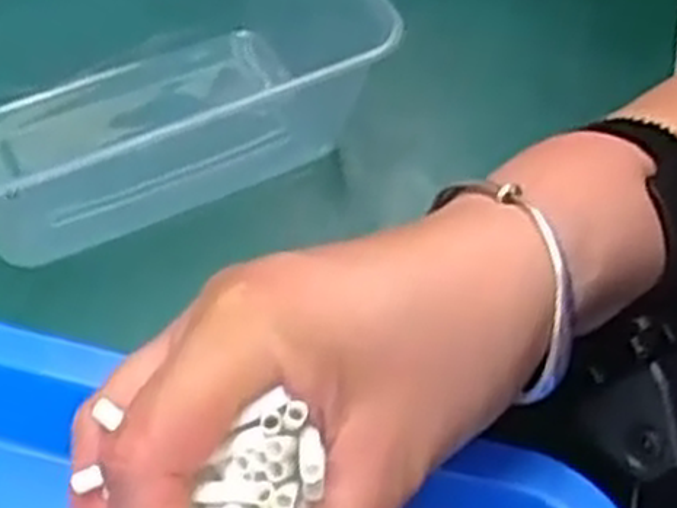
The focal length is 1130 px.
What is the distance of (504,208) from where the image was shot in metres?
0.302

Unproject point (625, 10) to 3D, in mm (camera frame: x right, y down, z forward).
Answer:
(131, -111, 508)

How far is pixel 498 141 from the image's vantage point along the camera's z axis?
45.9 centimetres

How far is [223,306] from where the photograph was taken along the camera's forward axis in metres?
0.269

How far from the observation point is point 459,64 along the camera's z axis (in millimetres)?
481

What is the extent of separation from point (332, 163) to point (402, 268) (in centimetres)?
16.4

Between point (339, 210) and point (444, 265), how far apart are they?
15.2 centimetres

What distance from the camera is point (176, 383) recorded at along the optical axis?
261 mm

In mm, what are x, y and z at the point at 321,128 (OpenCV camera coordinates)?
(-7, -51, 452)

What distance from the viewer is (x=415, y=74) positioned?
0.474m

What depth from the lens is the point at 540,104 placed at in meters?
0.474

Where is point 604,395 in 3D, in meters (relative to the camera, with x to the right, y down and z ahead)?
(0.079, 0.041, 0.338)

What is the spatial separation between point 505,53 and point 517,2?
0.037m

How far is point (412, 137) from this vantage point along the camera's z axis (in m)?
0.454

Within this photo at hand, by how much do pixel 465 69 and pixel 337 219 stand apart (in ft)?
0.324

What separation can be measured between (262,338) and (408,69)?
23.5 cm

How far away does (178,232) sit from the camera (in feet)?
1.385
